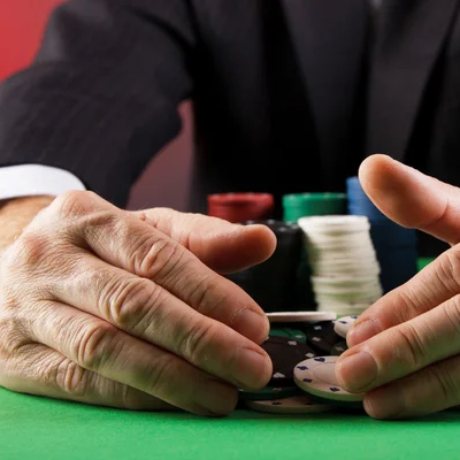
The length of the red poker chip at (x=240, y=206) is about 4.1 cm.
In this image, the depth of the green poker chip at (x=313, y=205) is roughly 71.5 cm.
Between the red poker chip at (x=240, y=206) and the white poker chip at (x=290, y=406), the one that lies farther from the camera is the red poker chip.
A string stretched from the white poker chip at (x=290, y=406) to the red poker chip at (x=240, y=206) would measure 28.4 cm.
